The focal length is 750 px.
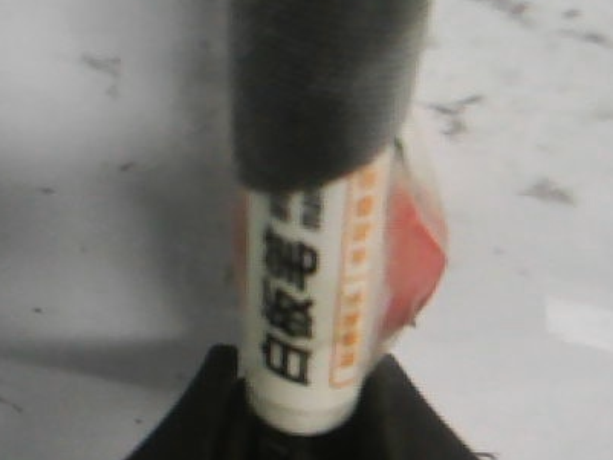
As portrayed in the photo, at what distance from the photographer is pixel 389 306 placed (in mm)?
105

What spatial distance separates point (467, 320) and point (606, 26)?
0.176 feet

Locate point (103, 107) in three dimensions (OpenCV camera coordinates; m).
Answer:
(-0.030, -0.018, 0.111)

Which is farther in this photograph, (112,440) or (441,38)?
(112,440)

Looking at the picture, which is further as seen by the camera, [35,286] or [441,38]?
[35,286]

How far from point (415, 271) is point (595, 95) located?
0.034 m

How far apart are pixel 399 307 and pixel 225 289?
35 millimetres

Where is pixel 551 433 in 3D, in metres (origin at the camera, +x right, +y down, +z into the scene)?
(0.047, 0.039, 0.144)

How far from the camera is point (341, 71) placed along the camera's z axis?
75 mm

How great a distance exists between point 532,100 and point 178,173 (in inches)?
2.10

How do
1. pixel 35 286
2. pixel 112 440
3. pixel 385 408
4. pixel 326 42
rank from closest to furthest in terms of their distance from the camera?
pixel 326 42, pixel 385 408, pixel 35 286, pixel 112 440

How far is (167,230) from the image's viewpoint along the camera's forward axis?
0.123m

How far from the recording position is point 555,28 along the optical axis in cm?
9.9

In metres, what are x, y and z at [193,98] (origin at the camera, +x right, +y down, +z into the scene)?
(-0.016, -0.019, 0.108)

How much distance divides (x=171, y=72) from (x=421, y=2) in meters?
0.042

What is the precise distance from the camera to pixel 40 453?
0.160 meters

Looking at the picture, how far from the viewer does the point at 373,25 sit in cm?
7.4

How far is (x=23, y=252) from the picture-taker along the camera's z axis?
0.128 m

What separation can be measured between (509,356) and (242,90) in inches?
3.08

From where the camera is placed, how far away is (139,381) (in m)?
0.145

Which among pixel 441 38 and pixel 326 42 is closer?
pixel 326 42

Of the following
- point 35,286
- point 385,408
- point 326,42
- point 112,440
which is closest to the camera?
point 326,42

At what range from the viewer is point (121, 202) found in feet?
0.395
